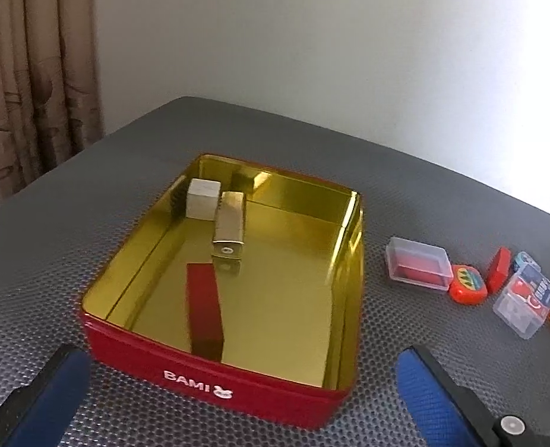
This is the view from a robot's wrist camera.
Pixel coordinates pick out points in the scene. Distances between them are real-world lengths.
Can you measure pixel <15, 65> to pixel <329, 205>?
67.3 cm
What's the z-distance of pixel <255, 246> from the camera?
36.8 cm
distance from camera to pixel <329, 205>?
39.6 cm
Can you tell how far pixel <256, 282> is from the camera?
33.1 cm
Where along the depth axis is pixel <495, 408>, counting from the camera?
25.4 cm
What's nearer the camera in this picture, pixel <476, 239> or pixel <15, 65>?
Pixel <476, 239>
